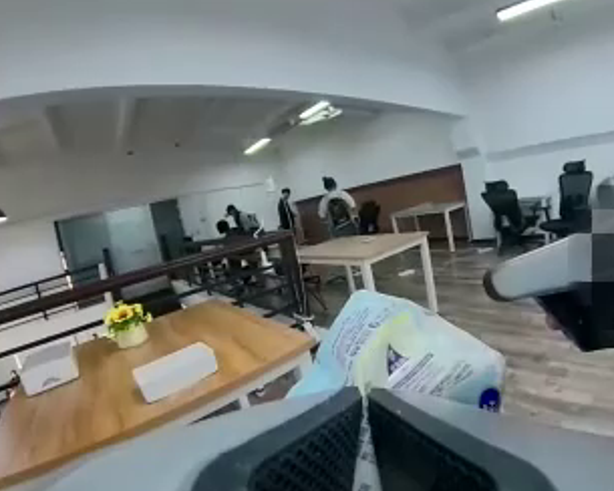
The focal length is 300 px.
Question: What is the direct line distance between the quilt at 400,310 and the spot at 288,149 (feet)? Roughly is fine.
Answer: No quilt in this image

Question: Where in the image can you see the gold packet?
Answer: Not in the image

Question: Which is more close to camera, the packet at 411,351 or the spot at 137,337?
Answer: packet at 411,351

